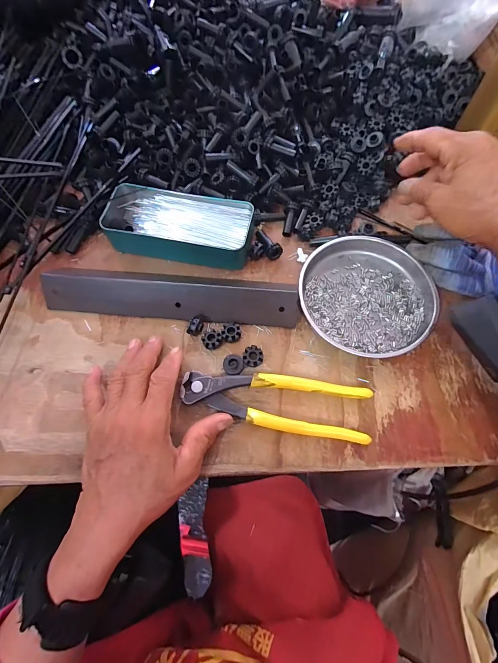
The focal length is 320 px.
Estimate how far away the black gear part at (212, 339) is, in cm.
31.0
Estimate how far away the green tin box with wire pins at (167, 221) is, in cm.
35.1
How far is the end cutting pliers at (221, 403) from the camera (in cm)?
28.6
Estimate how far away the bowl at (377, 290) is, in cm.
32.3
